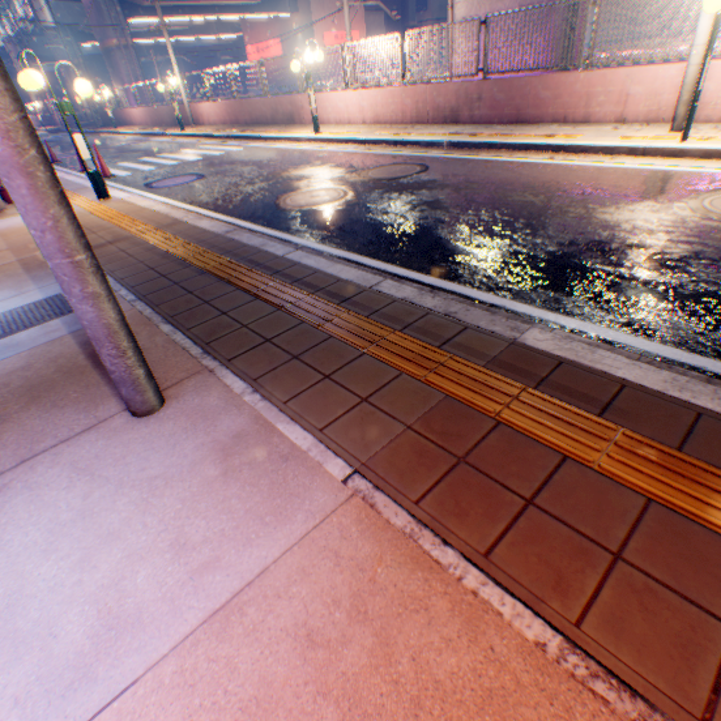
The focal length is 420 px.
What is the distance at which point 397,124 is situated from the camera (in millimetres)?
12610

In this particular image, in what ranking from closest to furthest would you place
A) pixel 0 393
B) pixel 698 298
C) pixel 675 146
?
1. pixel 0 393
2. pixel 698 298
3. pixel 675 146

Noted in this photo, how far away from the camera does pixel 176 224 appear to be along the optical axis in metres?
6.09

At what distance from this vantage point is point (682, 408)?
2.11m

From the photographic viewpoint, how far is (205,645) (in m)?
1.47

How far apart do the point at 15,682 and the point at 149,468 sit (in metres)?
0.91

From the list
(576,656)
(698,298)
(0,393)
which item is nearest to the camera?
(576,656)

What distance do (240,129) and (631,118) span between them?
14.9 metres

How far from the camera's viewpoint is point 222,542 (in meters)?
1.79

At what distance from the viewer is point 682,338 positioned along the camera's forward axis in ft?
9.55

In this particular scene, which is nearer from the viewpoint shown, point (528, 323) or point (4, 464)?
point (4, 464)

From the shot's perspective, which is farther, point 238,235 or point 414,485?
point 238,235

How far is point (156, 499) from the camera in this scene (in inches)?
79.1

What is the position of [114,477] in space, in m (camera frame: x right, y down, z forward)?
(-1.26, 0.59, 2.15)

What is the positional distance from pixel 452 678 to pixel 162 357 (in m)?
2.66

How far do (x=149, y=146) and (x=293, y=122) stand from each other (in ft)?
22.5

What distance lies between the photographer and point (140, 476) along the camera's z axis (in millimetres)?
2141

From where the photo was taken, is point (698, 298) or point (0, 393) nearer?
point (0, 393)

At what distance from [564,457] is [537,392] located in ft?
1.48

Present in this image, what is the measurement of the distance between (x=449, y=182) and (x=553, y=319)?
15.8ft

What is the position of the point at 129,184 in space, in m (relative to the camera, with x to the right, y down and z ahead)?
(-5.89, -4.50, 10.57)

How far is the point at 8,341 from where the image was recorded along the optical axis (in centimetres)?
355

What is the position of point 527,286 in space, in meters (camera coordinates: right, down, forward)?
(1.51, -0.68, 3.78)
